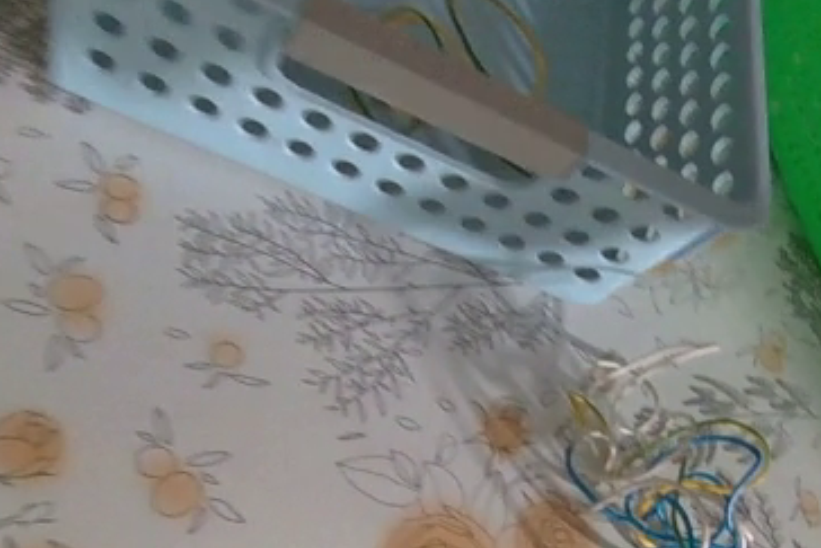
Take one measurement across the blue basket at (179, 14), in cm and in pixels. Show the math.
Real span ≈ 21.8 cm
Edges: (50, 50), (761, 50)
Apparent span = 761 − 50 = 711 px
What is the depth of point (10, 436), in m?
0.213
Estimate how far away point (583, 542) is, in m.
0.279
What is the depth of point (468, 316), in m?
0.295
